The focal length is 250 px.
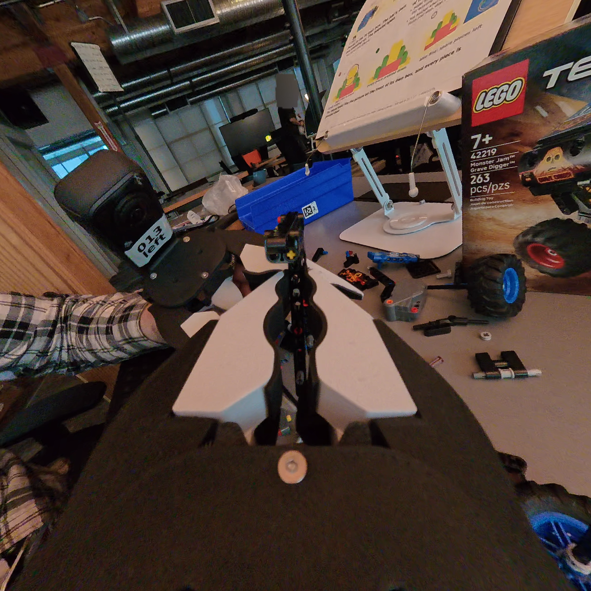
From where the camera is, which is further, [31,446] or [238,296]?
[31,446]

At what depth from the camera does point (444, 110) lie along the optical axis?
10.12 inches

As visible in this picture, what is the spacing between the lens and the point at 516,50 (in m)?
0.163

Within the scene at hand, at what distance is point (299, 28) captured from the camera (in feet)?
2.978

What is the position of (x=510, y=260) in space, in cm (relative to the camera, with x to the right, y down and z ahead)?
(18.0, -2.9, 20.7)

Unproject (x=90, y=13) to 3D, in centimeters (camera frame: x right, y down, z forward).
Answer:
(-276.3, -379.5, 333.9)

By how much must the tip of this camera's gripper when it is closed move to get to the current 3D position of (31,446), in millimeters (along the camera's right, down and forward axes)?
(-856, 505, 652)

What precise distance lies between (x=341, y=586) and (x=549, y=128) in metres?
0.264

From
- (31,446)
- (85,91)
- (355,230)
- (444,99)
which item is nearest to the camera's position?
(444,99)

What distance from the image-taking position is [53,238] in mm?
626

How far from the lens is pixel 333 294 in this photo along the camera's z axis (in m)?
0.109

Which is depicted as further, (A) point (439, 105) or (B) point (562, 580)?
(A) point (439, 105)

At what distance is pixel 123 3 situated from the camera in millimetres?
3340

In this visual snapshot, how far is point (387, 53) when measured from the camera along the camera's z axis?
0.338 m

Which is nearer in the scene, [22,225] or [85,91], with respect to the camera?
[22,225]

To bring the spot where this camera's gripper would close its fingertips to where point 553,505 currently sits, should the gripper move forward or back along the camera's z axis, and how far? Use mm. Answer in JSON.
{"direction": "back", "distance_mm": 40}

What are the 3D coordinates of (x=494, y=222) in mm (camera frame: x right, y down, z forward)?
(178, -65, 221)

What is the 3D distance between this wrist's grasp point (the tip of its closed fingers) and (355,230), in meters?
0.382

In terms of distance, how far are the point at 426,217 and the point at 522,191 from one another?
0.222 m

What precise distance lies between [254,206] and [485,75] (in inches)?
17.88

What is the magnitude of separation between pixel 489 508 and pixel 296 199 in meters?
0.617

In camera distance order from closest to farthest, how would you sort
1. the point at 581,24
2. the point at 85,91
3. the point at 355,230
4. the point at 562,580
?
the point at 562,580, the point at 581,24, the point at 355,230, the point at 85,91

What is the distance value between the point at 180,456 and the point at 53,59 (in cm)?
566.6

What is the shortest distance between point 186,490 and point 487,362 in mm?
224

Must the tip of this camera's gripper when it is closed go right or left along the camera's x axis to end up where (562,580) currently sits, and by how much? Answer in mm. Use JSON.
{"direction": "right", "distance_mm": 43}

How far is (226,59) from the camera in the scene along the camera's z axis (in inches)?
191.93

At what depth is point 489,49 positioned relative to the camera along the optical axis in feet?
0.735
